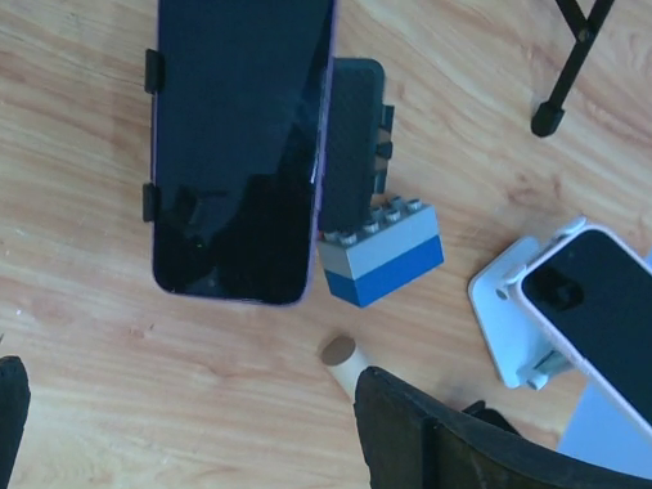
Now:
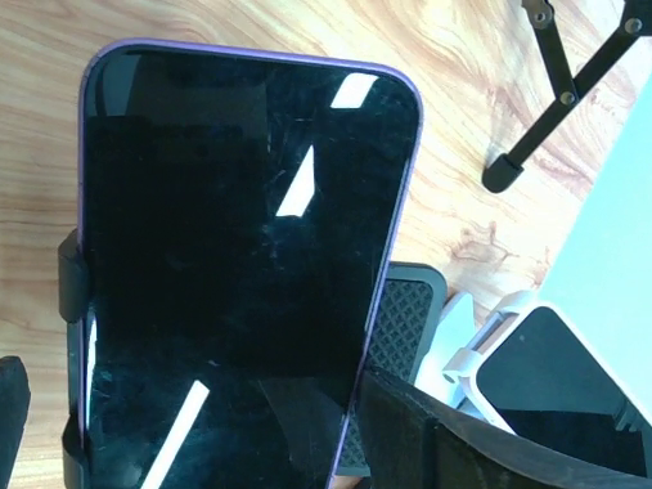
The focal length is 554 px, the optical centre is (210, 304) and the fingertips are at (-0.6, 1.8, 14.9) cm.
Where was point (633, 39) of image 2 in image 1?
out of view
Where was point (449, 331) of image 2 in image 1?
[506, 262]
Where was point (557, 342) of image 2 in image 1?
[613, 264]
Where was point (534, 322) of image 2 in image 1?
[585, 243]
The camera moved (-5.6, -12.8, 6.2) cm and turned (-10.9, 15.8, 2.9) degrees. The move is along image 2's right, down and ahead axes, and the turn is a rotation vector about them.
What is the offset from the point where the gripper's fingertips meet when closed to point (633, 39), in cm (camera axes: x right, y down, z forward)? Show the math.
Same point in image 1: out of view, so can't triangulate
Depth ~ 23.5 cm
Right of the camera ~ 18.2 cm
Down from the camera ~ -11.4 cm
From the fingertips = (right, down, depth) - fingertips = (18.2, -11.4, 23.5) - (-0.6, 1.8, 14.9) = (18.8, -13.2, 8.6) cm
If I closed now, would that point be between the fingertips? no
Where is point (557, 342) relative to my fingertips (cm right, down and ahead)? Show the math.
Same point in image 1: (613, 264)
Lens distortion: small
Without the rotation = (613, 264) rotated by (10.9, -15.8, -2.9) degrees = (418, 153)
Disparity in y = 153 - 342 = -189 px
Pixels from centre = 153 - 304 = -151 px
Depth = (focal length * move down - pixels from centre * move ahead) / disparity = (554 * (-12.8) - (-151) * 6.2) / (-189) = (-7091.2 - (-936.2)) / (-189) = -6155 / (-189) = 32.6 cm
Right of the camera ~ 20.7 cm
Down from the camera ~ 2.3 cm
From the fingertips = (right, down, depth) - fingertips = (20.7, 2.3, 32.6) - (-0.6, 1.8, 14.9) = (21.3, 0.5, 17.7) cm
If I closed now, would that point be between the fingertips? no
